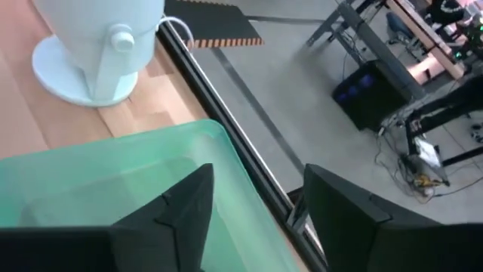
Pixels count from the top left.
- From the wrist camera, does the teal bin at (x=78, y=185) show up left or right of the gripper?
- Left
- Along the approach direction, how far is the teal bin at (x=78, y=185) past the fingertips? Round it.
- ~10 centimetres
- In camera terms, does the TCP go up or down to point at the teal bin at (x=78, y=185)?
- Down
